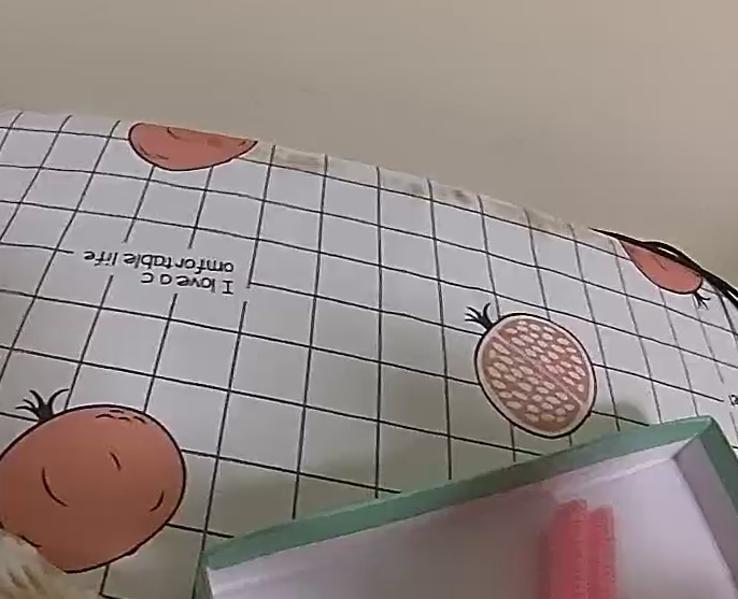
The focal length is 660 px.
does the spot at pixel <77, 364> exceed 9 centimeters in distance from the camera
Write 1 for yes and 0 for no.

1

